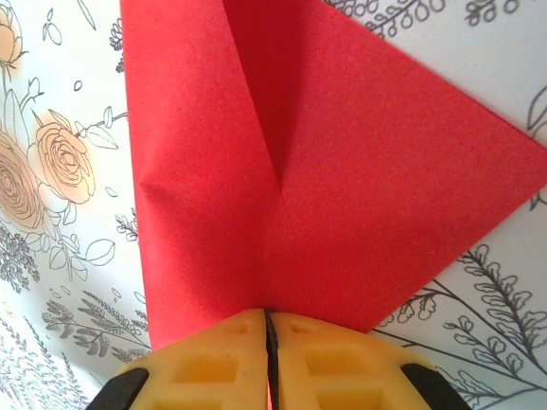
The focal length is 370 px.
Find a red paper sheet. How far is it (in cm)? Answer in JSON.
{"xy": [316, 173], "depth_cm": 6.9}
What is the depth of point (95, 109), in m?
0.096
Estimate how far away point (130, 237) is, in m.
0.109
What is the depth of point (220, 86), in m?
0.072
